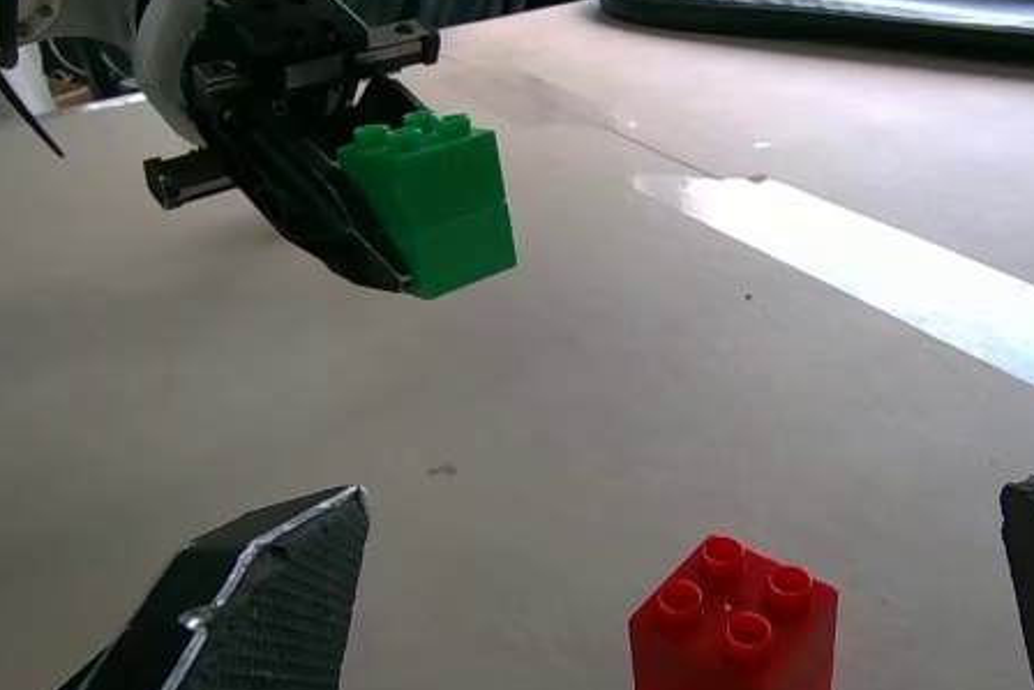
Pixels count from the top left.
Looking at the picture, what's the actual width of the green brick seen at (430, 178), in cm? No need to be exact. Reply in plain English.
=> Measured across, the green brick seen at (430, 178) comes to 3 centimetres.
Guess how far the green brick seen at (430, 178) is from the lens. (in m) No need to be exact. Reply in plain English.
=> The distance from the camera to the green brick seen at (430, 178) is 0.23 metres.
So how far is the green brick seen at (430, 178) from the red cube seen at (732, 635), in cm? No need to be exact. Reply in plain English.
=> The direct distance between the green brick seen at (430, 178) and the red cube seen at (732, 635) works out to 13 centimetres.
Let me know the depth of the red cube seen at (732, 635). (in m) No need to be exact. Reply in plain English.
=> Looking through the camera, the red cube seen at (732, 635) is about 0.17 metres away.
